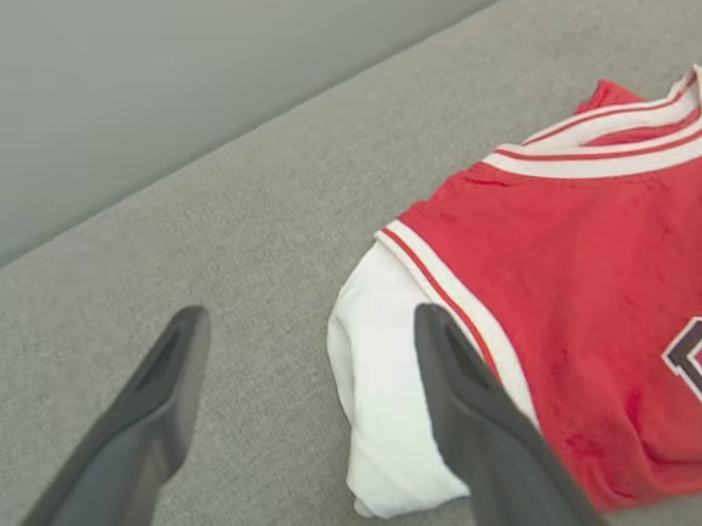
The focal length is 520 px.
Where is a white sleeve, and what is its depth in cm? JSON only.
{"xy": [402, 481], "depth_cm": 20.6}
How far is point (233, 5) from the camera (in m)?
0.479
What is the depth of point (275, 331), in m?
0.270
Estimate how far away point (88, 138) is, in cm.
51.8
